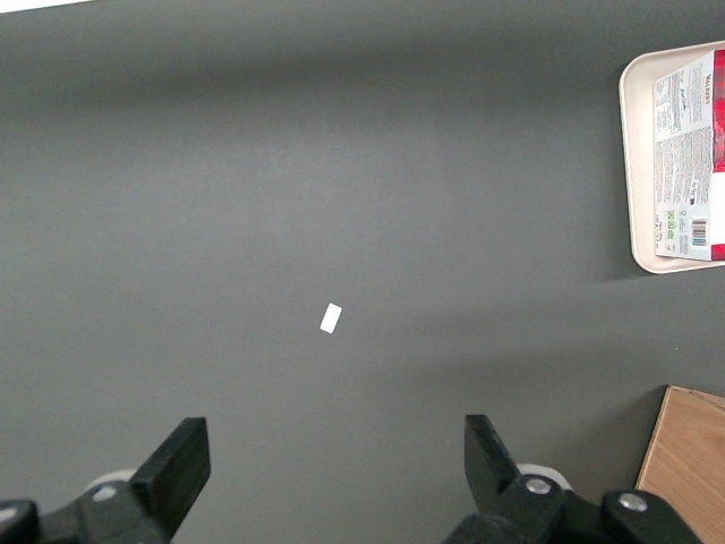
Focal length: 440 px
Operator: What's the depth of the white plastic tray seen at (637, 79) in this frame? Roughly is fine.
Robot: Around 52 cm.
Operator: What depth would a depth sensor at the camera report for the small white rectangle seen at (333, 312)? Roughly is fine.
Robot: Around 58 cm.
